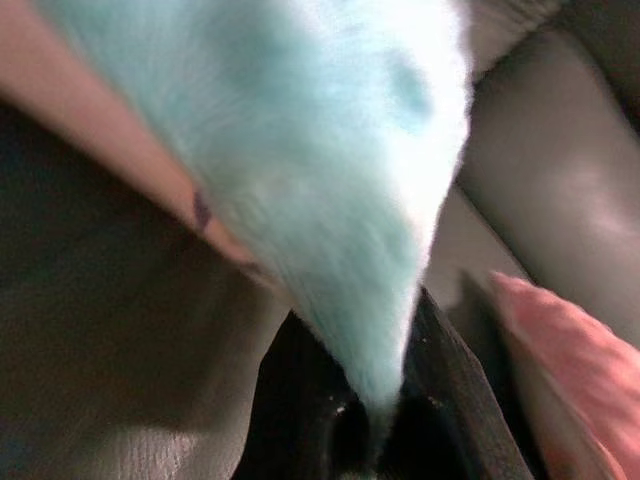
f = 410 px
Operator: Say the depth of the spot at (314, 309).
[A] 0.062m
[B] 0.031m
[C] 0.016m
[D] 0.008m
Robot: A
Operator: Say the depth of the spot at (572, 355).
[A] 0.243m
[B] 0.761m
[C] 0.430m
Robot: A
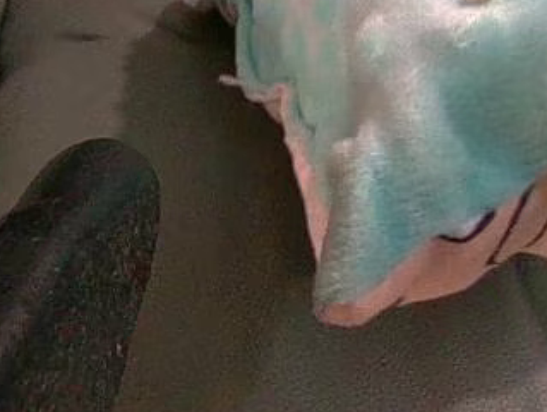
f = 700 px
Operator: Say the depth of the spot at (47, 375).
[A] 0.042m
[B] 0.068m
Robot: B
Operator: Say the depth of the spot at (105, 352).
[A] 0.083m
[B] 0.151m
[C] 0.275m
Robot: A
